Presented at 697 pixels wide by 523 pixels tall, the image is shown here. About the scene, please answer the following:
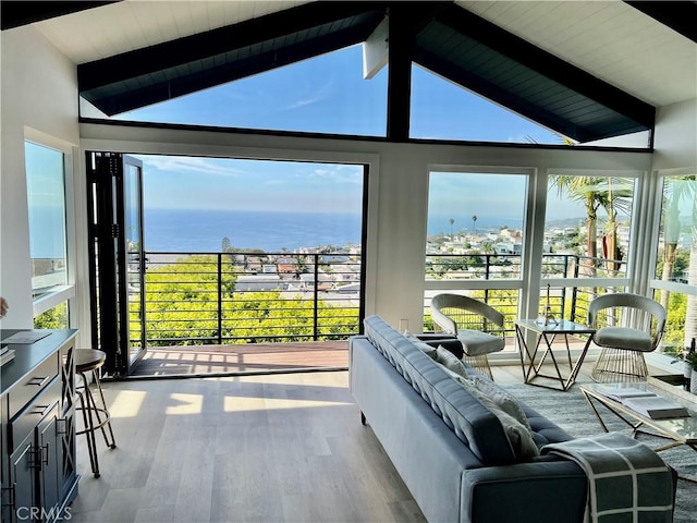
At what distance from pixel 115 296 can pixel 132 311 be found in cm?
50

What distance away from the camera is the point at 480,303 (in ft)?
16.0

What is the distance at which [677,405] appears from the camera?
2.96m

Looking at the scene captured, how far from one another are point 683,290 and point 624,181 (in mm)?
1256

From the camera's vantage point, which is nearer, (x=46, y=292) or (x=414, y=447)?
(x=414, y=447)

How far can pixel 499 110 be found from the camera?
4965 mm

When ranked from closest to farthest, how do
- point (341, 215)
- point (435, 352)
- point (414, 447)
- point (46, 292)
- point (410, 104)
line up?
point (414, 447) → point (435, 352) → point (46, 292) → point (410, 104) → point (341, 215)

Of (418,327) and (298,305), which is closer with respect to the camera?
(418,327)

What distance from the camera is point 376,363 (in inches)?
116

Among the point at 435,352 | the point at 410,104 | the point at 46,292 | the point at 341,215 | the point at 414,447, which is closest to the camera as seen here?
the point at 414,447

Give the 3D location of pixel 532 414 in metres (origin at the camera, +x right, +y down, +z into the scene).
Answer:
(0.96, 0.80, 2.65)

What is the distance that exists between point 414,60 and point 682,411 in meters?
3.58

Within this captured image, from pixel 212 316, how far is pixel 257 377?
5.37 ft

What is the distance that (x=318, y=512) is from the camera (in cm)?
252

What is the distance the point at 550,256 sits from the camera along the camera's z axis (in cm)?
525

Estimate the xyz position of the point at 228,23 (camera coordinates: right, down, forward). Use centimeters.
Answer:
(-100, -197, 420)

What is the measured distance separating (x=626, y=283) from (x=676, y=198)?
3.25 ft

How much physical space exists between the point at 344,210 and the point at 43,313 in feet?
11.1

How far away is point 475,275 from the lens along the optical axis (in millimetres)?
5180

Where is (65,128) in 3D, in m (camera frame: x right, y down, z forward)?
(-2.15, -1.01, 3.86)

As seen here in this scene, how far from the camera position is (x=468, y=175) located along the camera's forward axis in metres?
5.03

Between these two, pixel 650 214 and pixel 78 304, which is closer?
pixel 78 304

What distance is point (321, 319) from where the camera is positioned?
611 centimetres
